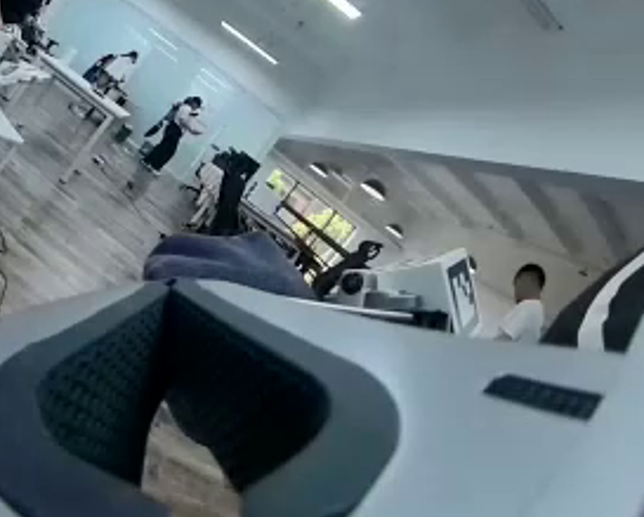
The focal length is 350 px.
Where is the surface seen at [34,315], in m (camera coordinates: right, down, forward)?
(-0.069, 0.020, 0.075)

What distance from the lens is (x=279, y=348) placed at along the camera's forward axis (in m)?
0.085

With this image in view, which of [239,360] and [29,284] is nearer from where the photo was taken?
[239,360]

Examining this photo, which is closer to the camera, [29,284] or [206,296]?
[206,296]

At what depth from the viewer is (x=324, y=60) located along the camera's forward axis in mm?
4971

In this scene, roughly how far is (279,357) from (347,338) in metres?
0.018

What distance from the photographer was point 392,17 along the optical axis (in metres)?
3.622

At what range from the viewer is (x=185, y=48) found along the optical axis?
3.984m

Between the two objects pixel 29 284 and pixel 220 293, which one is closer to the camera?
pixel 220 293

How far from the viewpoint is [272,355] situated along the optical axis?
0.275ft

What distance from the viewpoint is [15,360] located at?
0.060 meters

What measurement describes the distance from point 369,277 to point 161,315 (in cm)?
20.9

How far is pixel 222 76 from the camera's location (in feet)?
14.127

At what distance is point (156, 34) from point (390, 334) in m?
5.136

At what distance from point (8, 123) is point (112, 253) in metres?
1.123

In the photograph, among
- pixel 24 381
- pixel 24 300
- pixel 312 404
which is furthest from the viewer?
pixel 24 300

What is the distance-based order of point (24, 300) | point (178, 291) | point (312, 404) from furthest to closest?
point (24, 300), point (178, 291), point (312, 404)

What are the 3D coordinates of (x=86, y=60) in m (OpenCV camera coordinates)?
(-2.857, -2.378, 3.301)

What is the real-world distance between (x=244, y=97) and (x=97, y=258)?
3382 millimetres

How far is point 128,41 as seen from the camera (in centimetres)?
355.7

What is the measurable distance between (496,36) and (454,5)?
0.510 m

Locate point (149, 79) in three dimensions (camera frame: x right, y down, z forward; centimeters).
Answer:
(-209.6, -221.9, 377.8)

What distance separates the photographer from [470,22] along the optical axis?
125.82 inches
